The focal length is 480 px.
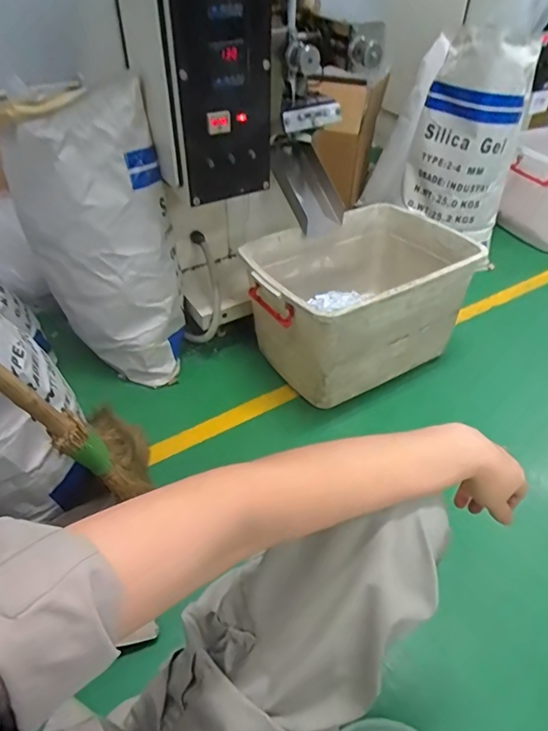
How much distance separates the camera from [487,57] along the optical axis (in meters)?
1.47

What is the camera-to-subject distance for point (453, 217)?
168.1 cm

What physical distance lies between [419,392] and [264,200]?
0.73 m

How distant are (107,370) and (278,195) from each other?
731 millimetres

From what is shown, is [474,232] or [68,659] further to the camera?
[474,232]

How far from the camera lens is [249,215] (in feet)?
4.84

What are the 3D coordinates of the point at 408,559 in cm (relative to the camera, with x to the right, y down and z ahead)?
(11.3, 16.3, 40.3)

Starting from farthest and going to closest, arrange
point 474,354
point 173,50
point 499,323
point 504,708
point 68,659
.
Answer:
point 499,323
point 474,354
point 173,50
point 504,708
point 68,659

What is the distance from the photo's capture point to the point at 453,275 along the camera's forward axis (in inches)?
45.69

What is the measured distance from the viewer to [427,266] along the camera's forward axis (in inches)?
53.84

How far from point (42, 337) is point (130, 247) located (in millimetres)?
401

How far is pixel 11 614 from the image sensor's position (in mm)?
229

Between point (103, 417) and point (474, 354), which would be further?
point (474, 354)

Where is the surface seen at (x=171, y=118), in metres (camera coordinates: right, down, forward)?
(-0.220, -0.532, 1.038)

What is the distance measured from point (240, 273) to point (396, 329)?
1.832 feet

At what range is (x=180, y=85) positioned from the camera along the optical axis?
990mm

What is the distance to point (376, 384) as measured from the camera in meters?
1.25

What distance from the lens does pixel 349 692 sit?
1.366ft

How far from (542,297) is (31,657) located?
6.076 ft

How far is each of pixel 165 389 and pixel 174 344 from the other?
129mm

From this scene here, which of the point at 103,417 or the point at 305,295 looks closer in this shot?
the point at 103,417

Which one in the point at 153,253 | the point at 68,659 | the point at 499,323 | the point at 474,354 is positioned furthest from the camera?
the point at 499,323

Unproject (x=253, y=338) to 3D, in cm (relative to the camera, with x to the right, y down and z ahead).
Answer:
(-5.8, -7.7, 137.9)
